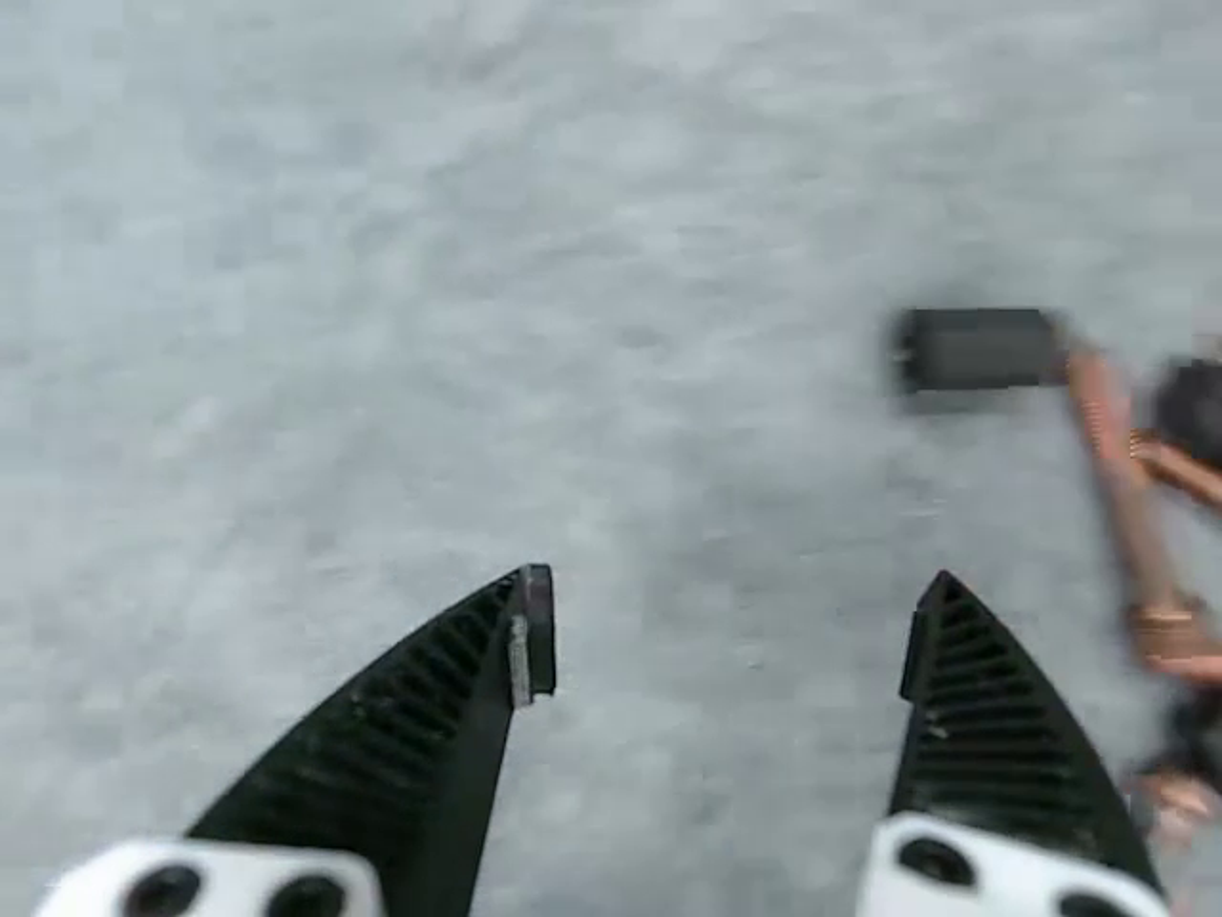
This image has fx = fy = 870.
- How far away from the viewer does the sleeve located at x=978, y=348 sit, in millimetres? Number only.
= 187
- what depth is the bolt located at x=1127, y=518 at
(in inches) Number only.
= 8.2
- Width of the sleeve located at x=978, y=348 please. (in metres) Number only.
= 0.018
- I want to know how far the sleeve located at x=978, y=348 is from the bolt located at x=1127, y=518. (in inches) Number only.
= 2.5
